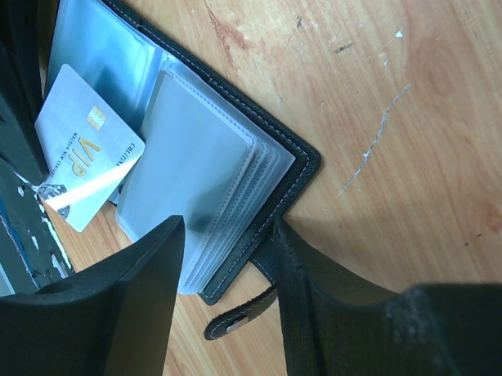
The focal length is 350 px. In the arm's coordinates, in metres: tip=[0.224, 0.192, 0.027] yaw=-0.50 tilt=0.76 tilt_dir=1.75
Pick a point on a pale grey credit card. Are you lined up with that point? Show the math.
Pale grey credit card: at (91, 146)
Spot straight below the gripper: (226, 223)
Gap right in the picture ≈ -0.077 m
Gap up in the picture ≈ 0.025 m
Picture right, in the arm's axes = (cos(yaw), sin(yaw)) = (cos(-0.50), sin(-0.50)) = (0.878, -0.479)
Picture up, in the arm's axes = (-sin(yaw), cos(yaw)) = (0.479, 0.878)
Move = gap right · picture right + gap up · picture up = -0.077 · (0.878, -0.479) + 0.025 · (0.479, 0.878) = (-0.056, 0.059) m
New position = tip + move = (0.224, 0.192) + (-0.056, 0.059) = (0.168, 0.251) m
Length of the move = √((-0.056)² + 0.059²) = 0.081 m
Lined up (within 0.02 m)? 0.081 ≥ 0.02, so no
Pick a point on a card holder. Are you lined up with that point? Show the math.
Card holder: at (101, 37)
Spot straight below the gripper: (226, 223)
Gap right in the picture ≈ -0.070 m
Gap up in the picture ≈ 0.077 m
Picture right, in the arm's axes = (cos(yaw), sin(yaw)) = (cos(-0.50), sin(-0.50)) = (0.878, -0.479)
Picture up, in the arm's axes = (-sin(yaw), cos(yaw)) = (0.479, 0.878)
Move = gap right · picture right + gap up · picture up = -0.070 · (0.878, -0.479) + 0.077 · (0.479, 0.878) = (-0.025, 0.101) m
New position = tip + move = (0.224, 0.192) + (-0.025, 0.101) = (0.199, 0.293) m
Length of the move = √((-0.025)² + 0.101²) = 0.104 m
Lined up (within 0.02 m)? 0.104 ≥ 0.02, so no
